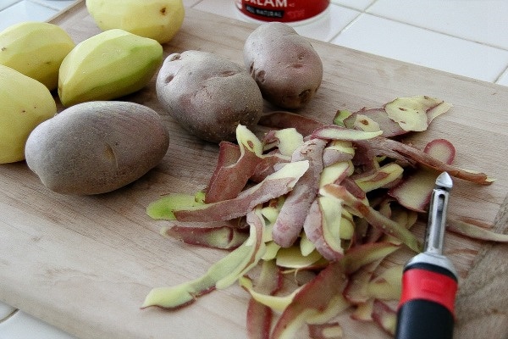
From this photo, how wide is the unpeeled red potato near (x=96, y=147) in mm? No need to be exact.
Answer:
57 millimetres
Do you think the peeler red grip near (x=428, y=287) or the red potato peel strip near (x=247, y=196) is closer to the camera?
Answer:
the peeler red grip
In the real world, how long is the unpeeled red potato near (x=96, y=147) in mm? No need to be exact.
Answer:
91 millimetres
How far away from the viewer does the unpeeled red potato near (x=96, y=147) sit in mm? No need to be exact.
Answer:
664 millimetres
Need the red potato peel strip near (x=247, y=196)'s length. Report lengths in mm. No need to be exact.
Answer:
87 millimetres
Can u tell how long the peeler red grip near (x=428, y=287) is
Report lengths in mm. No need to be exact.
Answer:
29 millimetres
